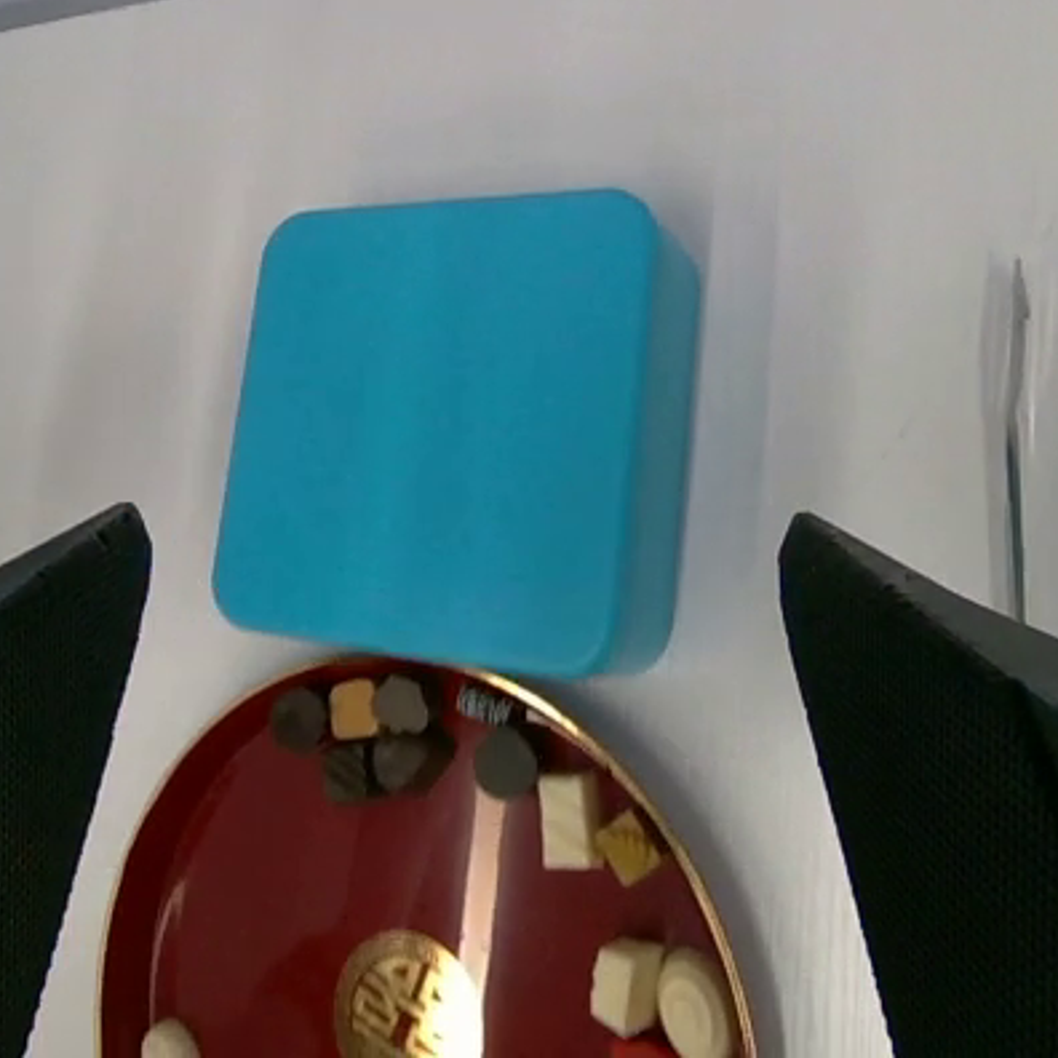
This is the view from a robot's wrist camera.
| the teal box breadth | 19 centimetres |
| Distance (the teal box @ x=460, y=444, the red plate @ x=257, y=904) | 24 centimetres |
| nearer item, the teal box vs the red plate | the teal box |
